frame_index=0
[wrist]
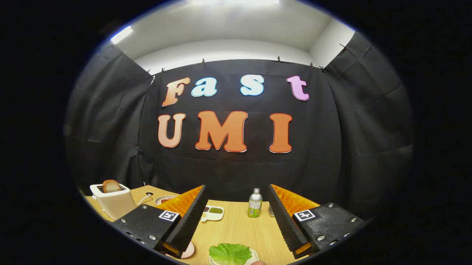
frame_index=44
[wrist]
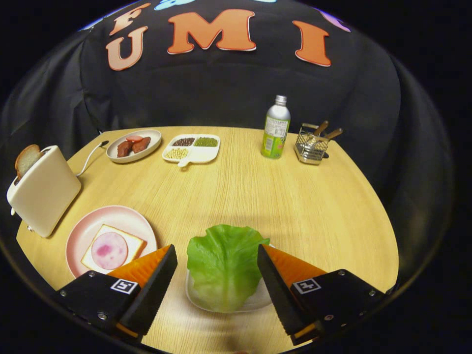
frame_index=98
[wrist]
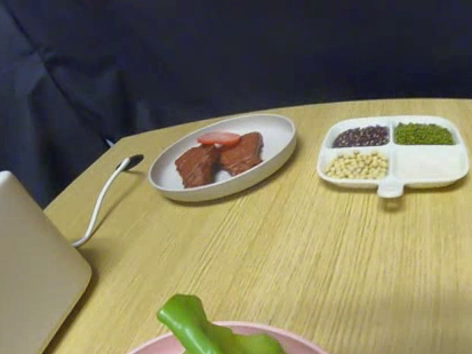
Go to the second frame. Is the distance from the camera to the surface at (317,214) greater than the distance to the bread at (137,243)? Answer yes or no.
yes
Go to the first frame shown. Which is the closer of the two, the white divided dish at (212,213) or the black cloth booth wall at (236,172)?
the white divided dish
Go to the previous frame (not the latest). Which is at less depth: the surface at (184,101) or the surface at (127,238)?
the surface at (127,238)
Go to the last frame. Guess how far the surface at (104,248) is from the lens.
42.9 cm
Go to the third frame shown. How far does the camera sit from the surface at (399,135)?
40.5 cm
